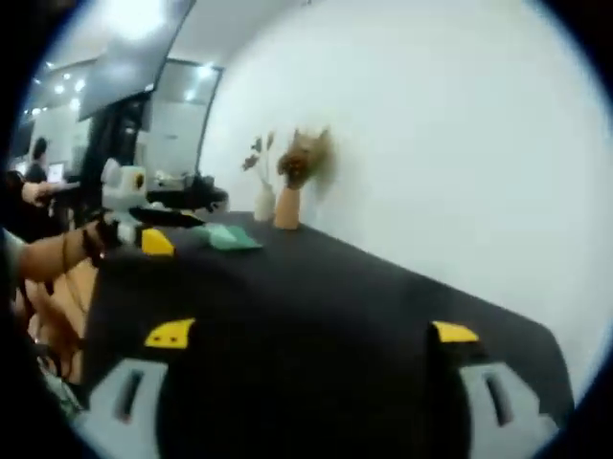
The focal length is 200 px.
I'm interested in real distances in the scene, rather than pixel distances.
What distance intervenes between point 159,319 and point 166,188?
131.0cm

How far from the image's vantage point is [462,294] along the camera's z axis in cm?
38.0

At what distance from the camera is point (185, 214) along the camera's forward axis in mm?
300

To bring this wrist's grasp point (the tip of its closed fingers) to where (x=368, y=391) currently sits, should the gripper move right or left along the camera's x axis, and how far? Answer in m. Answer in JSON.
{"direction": "right", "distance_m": 0.042}

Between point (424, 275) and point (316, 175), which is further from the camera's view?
point (316, 175)

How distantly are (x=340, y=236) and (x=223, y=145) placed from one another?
138.2cm

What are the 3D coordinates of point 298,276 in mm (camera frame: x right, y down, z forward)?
(-30, 87, 371)

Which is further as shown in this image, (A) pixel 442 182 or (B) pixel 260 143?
(B) pixel 260 143

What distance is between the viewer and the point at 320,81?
2.282 feet

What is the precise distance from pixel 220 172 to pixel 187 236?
1.254 metres

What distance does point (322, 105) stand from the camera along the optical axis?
699mm

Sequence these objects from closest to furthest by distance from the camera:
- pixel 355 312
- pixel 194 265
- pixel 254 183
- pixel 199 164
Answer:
pixel 355 312 → pixel 194 265 → pixel 254 183 → pixel 199 164

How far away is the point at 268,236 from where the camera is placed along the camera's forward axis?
22.50 inches

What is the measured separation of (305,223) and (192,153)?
2151 mm

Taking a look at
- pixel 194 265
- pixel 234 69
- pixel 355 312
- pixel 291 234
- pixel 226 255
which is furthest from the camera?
pixel 234 69

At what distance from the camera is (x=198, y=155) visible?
210.6 cm

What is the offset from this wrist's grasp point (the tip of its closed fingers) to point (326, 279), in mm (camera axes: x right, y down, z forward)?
(12, 40, 253)

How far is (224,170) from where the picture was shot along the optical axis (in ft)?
4.725

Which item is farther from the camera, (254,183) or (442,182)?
(254,183)

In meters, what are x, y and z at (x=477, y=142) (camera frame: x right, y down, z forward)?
(0.406, -0.218, 0.342)

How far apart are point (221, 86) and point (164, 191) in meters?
1.572

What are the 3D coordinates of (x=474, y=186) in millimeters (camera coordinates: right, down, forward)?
(390, -106, 368)

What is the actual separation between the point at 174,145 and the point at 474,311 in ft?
9.326

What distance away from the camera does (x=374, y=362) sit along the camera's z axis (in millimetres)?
186

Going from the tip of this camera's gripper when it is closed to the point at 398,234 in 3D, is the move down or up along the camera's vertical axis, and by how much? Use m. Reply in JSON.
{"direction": "up", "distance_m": 0.043}

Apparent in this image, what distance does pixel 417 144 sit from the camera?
0.465 metres

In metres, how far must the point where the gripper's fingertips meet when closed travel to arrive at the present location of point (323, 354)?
0.107
